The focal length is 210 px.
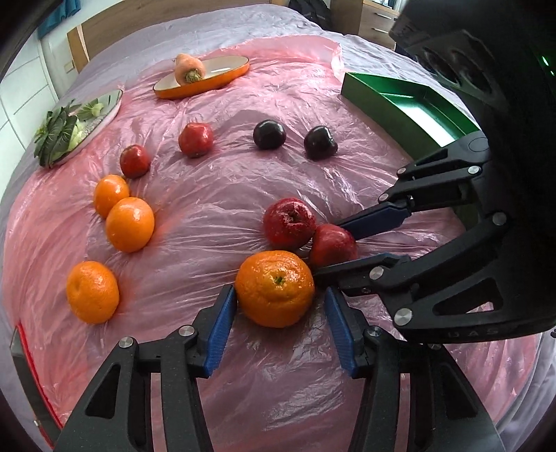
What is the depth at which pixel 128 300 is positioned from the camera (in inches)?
4.47

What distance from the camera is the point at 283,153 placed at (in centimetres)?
16.6

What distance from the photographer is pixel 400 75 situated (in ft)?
1.10

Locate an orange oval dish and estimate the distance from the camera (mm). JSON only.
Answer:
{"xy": [219, 67], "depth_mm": 282}

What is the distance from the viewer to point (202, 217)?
0.14m

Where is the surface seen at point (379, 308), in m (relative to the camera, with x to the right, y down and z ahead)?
(0.059, 0.043, 0.111)

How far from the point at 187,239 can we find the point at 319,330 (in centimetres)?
9.9

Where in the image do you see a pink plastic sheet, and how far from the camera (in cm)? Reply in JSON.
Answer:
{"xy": [209, 194], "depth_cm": 14.8}

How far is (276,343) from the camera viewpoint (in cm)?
10.4

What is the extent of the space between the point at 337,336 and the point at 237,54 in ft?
1.55

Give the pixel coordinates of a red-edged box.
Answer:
(31,376)

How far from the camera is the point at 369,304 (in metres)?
0.11

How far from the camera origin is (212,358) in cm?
6.7

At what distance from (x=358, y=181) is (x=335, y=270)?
8.0 centimetres

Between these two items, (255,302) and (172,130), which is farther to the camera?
(172,130)

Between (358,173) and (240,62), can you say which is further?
(240,62)

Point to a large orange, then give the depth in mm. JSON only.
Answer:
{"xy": [275, 289], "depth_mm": 97}

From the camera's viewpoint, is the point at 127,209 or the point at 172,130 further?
the point at 172,130

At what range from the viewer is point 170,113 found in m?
0.21

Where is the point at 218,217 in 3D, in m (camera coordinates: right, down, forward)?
(-0.040, -0.012, 0.139)

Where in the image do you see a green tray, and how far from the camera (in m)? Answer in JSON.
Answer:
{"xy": [410, 100], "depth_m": 0.260}

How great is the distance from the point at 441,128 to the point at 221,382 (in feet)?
1.30
